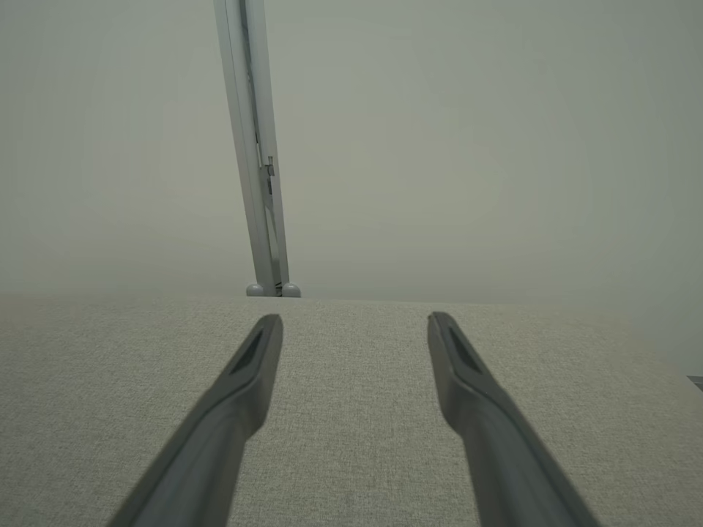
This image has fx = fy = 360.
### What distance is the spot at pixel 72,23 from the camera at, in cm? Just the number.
61.0

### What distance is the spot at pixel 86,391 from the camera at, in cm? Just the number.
30.1

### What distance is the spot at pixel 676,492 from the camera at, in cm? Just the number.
22.4

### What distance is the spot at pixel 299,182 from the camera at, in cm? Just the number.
69.6

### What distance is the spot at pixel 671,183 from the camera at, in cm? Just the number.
61.0

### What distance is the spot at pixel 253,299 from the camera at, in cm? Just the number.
48.4

